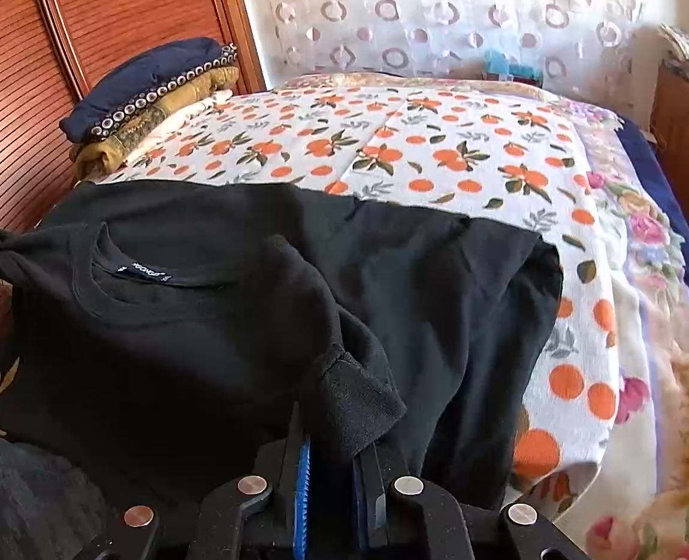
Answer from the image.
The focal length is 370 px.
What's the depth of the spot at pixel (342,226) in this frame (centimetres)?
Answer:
24.1 cm
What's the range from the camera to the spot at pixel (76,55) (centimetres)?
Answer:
68.0 cm
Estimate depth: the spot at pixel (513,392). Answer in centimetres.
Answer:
15.3 cm
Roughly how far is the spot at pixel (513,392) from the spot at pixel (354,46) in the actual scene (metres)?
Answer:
2.279 m
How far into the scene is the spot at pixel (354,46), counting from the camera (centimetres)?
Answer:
191.6 cm
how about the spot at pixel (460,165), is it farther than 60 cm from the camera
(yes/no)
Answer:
No
